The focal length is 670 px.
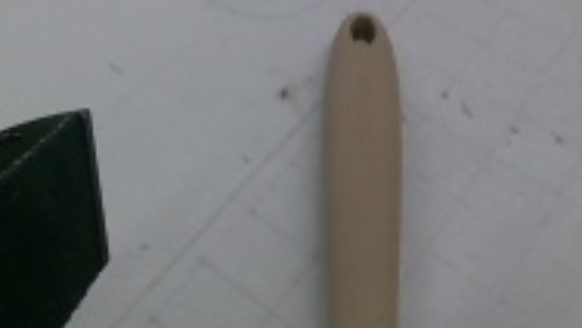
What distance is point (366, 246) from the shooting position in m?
0.176

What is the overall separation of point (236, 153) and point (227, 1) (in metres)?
0.065

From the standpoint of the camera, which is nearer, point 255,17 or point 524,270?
point 524,270

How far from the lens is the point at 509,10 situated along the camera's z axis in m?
0.238

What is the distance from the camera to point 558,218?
195 millimetres

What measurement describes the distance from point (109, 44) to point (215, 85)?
41 mm

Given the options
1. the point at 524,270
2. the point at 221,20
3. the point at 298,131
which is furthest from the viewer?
the point at 221,20

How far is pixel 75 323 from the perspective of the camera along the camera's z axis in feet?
0.606

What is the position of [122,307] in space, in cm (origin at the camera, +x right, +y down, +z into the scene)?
(-4.4, 3.8, 18.6)

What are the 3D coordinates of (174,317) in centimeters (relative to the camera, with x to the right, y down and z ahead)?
(-3.0, 4.0, 18.5)

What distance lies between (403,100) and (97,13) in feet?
0.370

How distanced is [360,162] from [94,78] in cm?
9.6

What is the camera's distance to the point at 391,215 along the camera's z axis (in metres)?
0.183

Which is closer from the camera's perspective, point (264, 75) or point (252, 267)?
point (252, 267)

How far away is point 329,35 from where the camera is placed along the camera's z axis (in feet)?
0.768

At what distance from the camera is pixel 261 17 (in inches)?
9.42

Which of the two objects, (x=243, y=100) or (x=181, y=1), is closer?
(x=243, y=100)

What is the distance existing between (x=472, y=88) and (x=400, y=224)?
2.25 inches

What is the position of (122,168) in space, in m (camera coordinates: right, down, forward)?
(-0.050, 0.001, 0.208)

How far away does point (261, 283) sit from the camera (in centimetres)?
18.9

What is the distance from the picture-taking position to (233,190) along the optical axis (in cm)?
20.3

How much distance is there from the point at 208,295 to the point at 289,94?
71mm

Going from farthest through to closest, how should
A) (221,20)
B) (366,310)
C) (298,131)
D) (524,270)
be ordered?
(221,20), (298,131), (524,270), (366,310)
